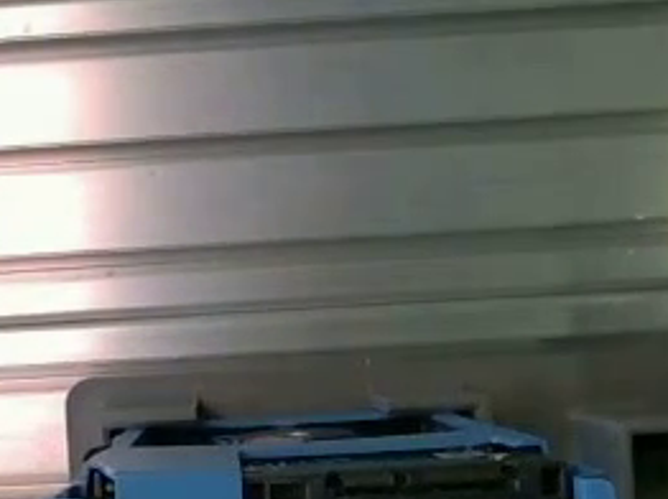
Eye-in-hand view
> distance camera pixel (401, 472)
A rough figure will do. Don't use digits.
Two hundred twelve millimetres
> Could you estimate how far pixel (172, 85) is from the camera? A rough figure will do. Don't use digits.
Three hundred sixty-five millimetres
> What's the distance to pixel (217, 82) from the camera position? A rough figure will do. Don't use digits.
Three hundred sixty-six millimetres
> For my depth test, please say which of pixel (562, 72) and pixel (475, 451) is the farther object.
Pixel (562, 72)
